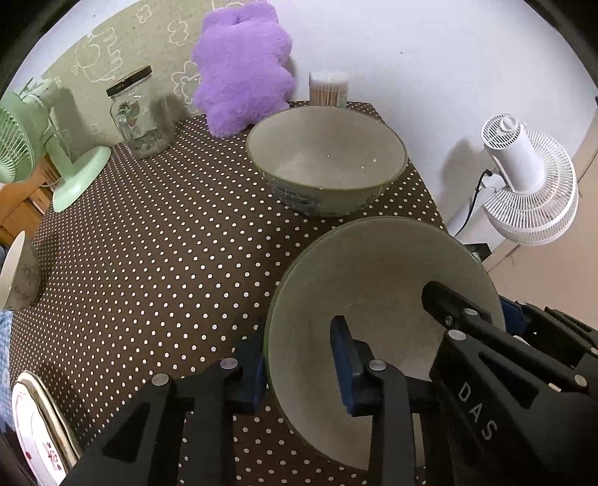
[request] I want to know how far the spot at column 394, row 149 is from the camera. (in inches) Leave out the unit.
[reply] 6.3
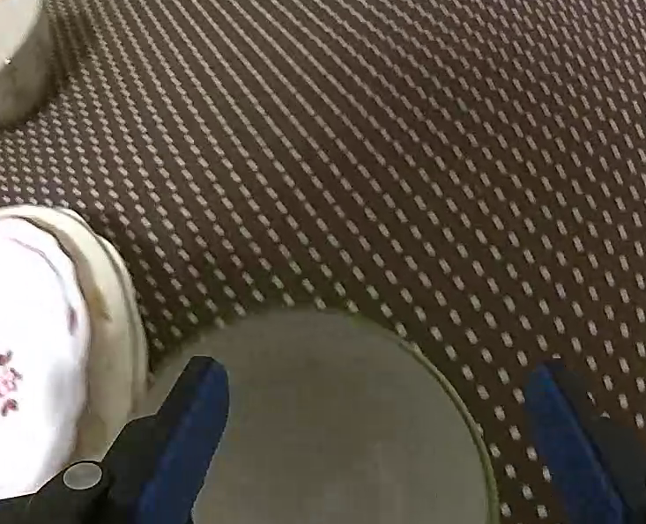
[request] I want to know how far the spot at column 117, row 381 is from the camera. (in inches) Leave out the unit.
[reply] 8.7
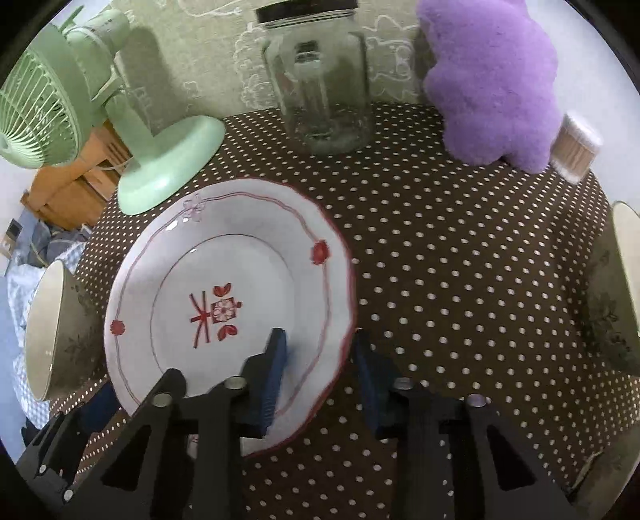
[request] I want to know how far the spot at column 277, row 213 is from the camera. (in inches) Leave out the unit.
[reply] 5.5
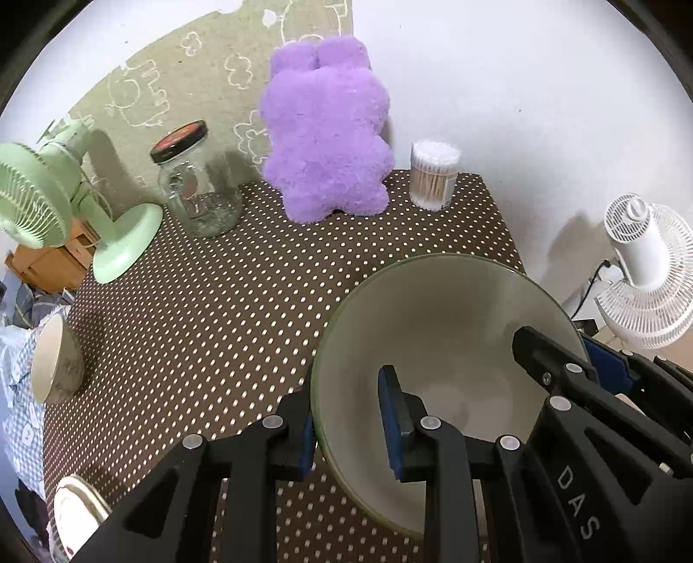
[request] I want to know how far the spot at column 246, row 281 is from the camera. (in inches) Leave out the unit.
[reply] 10.3
